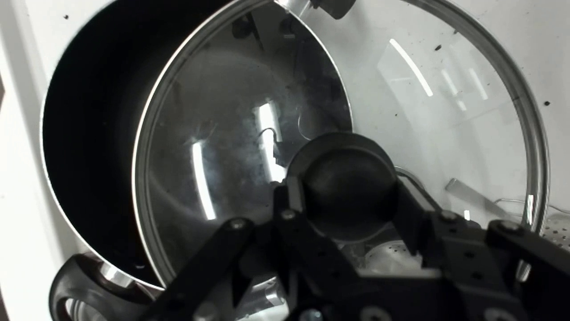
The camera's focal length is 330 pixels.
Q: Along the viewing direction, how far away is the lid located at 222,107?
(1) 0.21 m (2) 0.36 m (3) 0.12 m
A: 1
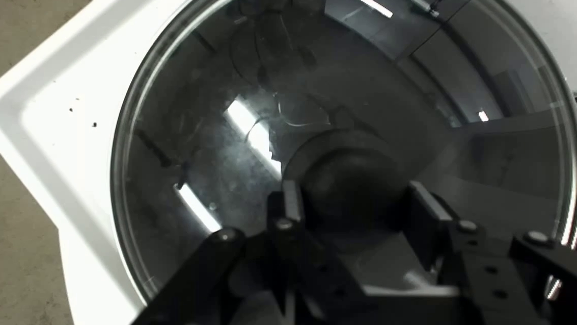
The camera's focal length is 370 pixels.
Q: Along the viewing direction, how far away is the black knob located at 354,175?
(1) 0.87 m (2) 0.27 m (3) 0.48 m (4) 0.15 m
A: 4
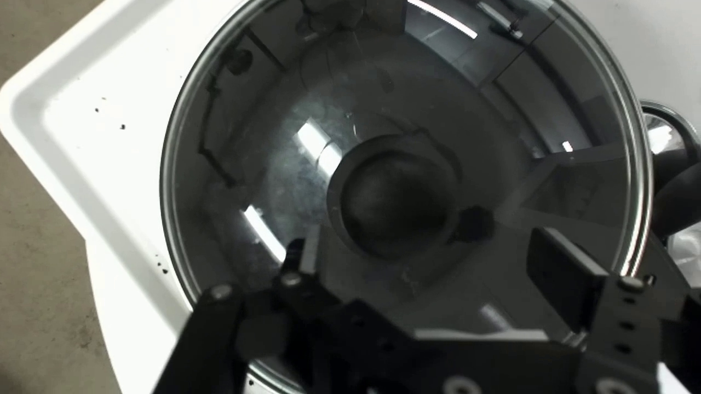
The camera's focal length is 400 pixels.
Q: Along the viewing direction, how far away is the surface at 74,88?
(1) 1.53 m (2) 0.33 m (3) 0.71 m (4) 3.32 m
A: 2
